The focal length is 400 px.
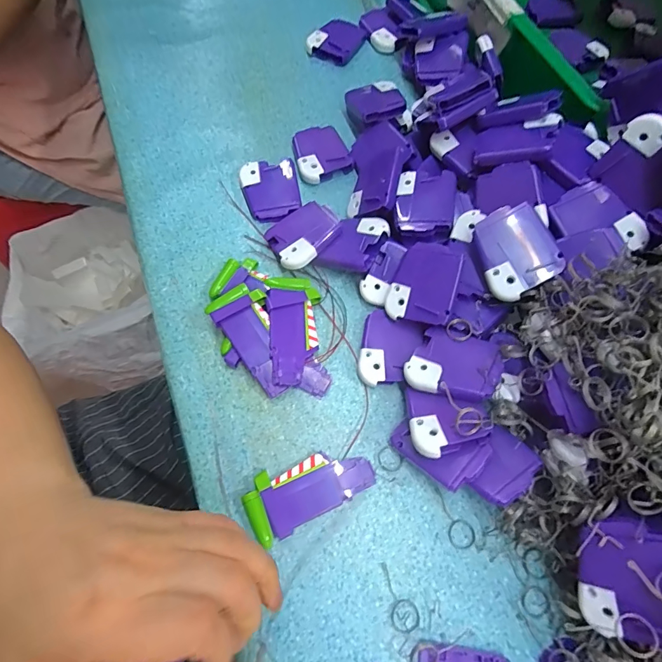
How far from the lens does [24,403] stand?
0.799 ft

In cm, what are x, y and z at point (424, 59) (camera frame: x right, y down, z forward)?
(9.6, -27.8, 41.1)

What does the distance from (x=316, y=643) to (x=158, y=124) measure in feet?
1.523

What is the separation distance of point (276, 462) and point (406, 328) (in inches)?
5.58

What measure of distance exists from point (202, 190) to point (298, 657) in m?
0.375

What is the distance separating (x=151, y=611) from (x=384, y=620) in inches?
6.36

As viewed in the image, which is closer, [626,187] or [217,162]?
[626,187]

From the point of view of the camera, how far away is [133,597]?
16.6cm

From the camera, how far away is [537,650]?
0.256 meters

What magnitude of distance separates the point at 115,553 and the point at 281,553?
0.125m

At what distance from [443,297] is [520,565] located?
192 mm

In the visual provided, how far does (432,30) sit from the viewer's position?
0.402m

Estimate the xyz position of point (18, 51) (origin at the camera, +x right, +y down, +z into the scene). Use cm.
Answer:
(-41.8, -37.3, 53.6)

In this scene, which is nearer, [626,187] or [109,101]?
[626,187]

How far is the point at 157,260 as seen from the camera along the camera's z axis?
1.155 feet

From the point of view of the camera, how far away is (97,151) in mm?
616

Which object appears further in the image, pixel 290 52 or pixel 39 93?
pixel 39 93

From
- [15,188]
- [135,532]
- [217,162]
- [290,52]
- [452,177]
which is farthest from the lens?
[15,188]

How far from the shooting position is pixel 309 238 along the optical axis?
33.7 centimetres

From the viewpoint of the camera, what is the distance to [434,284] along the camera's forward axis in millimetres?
306

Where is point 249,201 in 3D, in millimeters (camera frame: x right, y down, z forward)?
(-74, -119, 368)

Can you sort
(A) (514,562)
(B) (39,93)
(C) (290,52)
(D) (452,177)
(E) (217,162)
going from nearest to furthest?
(A) (514,562)
(D) (452,177)
(E) (217,162)
(C) (290,52)
(B) (39,93)

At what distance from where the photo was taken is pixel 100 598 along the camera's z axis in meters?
0.164
